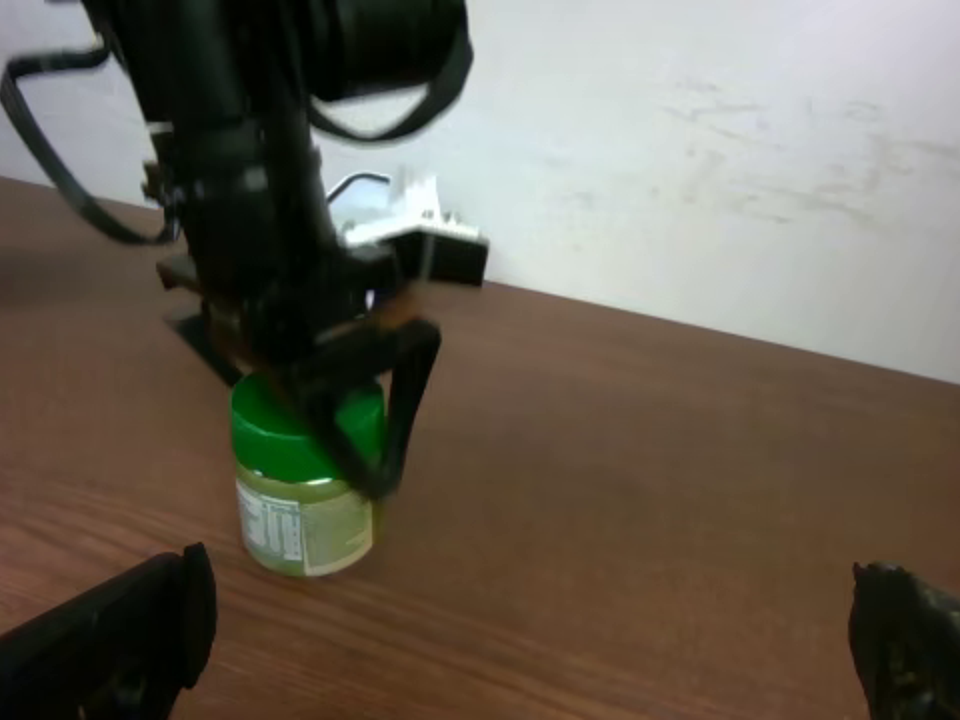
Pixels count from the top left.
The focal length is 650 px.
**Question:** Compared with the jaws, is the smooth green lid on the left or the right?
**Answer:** Left.

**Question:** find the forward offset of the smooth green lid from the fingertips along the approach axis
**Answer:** 0.15 metres.

